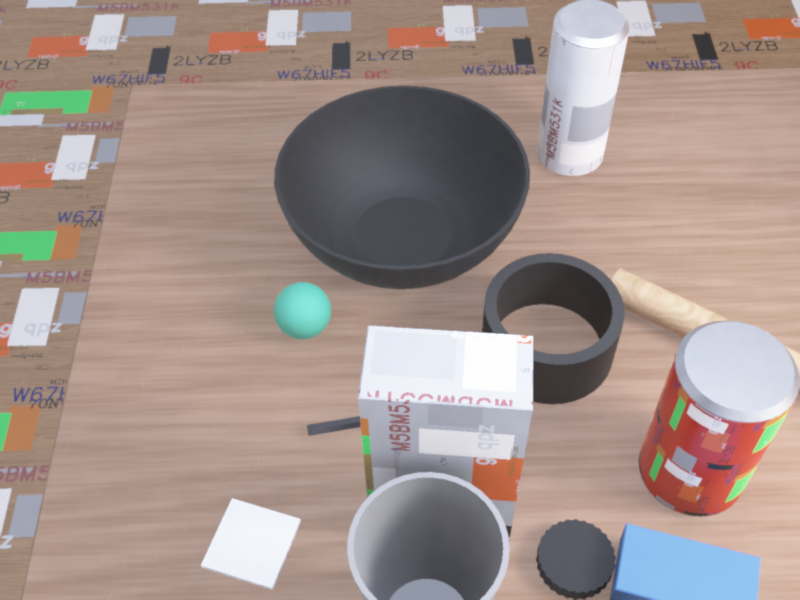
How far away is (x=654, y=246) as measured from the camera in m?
0.747

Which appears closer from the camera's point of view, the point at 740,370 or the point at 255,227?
the point at 740,370

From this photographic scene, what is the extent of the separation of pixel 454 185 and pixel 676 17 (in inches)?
55.35

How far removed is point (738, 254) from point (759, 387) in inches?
9.32

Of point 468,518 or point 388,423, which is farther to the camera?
point 468,518

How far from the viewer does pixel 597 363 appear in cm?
63.9

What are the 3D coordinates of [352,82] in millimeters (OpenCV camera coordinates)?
(-41, -189, 865)

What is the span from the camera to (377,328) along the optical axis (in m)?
0.500

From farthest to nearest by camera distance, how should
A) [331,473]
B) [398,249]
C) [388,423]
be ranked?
1. [398,249]
2. [331,473]
3. [388,423]

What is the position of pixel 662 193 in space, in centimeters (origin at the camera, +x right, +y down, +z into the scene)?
(20.6, -8.4, 78.0)

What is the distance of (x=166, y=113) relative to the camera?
2.771ft

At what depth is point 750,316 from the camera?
0.706 m

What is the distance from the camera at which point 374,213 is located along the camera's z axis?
0.766 meters

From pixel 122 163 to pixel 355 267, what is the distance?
26.5cm

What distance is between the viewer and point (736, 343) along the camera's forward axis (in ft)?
1.787

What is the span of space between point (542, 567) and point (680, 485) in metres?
0.095

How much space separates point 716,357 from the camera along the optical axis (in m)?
0.539

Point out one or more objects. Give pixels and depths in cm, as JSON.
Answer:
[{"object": "bowl", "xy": [402, 185], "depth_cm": 78.0}]
